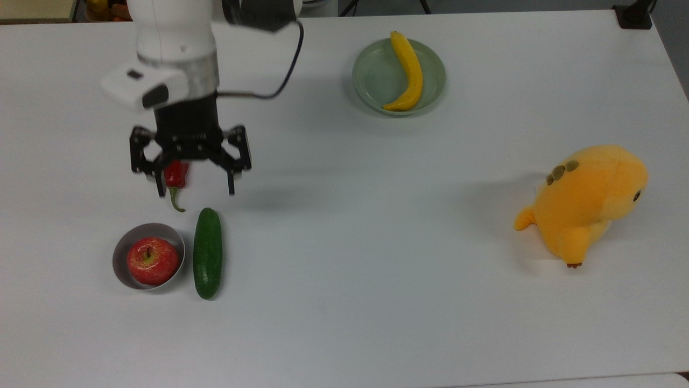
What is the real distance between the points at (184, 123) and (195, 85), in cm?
5.4
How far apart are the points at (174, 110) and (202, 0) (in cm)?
13.1
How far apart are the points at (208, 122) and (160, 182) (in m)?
0.127
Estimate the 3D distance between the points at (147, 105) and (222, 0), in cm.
15.1
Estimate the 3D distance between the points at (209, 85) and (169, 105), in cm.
5.3
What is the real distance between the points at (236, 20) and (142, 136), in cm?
18.7
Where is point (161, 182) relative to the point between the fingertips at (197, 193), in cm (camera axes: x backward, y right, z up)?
3.0, -4.1, 1.4
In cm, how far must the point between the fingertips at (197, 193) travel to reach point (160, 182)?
5.4
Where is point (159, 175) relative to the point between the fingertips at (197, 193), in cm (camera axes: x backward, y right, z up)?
3.6, -4.1, 2.3
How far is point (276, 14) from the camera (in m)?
0.561
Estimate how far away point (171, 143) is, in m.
0.615
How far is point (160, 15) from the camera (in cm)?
48.2
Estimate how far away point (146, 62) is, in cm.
52.2
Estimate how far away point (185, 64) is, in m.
0.520
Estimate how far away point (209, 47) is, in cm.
53.3
